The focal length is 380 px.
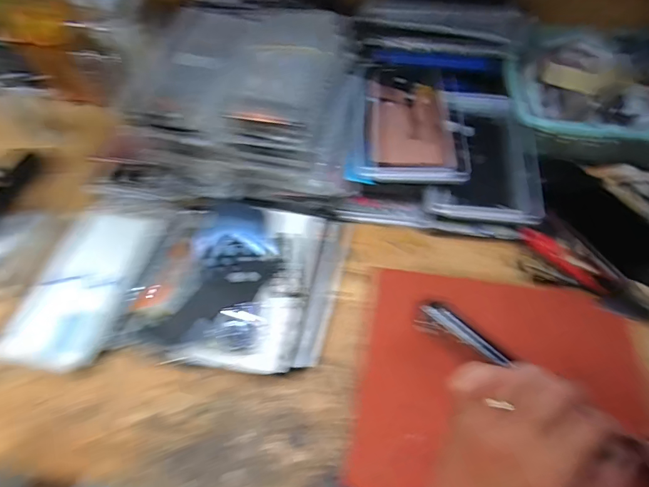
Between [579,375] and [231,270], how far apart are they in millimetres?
342

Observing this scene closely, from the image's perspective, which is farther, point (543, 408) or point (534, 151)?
point (534, 151)

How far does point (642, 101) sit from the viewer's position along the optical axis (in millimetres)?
397

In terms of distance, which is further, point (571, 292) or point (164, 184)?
point (164, 184)

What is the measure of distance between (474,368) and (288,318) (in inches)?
6.82

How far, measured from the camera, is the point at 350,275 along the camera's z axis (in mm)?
398

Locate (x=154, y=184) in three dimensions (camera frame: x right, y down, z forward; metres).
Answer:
(-0.186, -0.065, 0.422)

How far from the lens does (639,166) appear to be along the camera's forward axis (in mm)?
396

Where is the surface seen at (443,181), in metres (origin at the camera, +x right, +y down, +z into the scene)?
(0.123, -0.064, 0.382)

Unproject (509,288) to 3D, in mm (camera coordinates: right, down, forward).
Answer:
(192, 47, 384)

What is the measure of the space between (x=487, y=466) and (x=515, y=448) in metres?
0.022

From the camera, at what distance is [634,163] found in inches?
15.64

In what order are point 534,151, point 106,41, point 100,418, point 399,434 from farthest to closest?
1. point 106,41
2. point 534,151
3. point 100,418
4. point 399,434

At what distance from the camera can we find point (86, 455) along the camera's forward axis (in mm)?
325

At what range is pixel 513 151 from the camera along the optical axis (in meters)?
0.410

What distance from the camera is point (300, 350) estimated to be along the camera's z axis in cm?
34.9

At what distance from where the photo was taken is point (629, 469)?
0.232 metres

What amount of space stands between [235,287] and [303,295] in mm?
67

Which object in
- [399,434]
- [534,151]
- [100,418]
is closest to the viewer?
[399,434]

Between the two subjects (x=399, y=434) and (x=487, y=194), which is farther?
(x=487, y=194)

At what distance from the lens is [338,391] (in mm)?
340

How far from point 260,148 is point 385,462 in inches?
11.64

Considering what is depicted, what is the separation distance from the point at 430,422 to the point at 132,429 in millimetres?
258
